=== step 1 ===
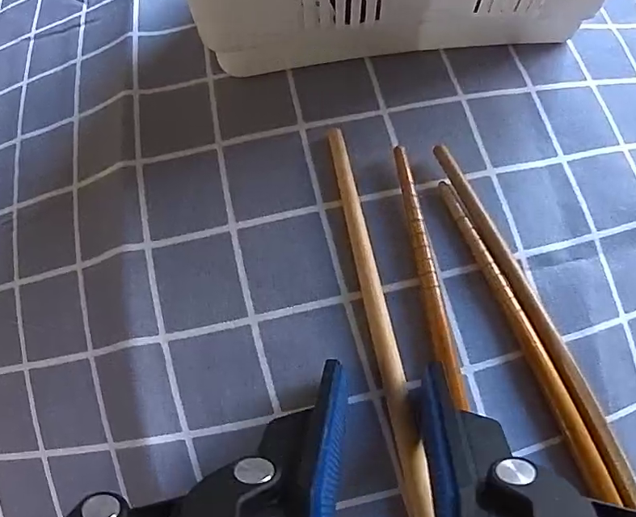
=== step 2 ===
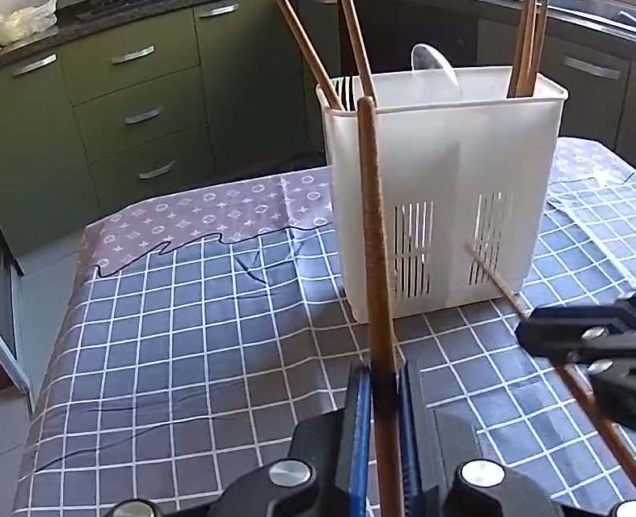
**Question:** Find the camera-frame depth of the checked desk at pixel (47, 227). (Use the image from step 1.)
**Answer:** 148 mm

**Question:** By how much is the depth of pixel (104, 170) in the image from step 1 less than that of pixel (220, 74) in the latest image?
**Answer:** 1551 mm

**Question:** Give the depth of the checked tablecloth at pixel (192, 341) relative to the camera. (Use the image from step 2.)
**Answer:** 353 mm

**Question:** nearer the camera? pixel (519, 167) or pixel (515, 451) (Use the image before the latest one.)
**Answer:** pixel (515, 451)

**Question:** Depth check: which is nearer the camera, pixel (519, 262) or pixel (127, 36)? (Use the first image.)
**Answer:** pixel (519, 262)

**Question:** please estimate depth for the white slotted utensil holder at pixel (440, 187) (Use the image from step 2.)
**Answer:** 283 mm

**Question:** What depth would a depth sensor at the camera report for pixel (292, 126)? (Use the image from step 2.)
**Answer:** 1986 mm

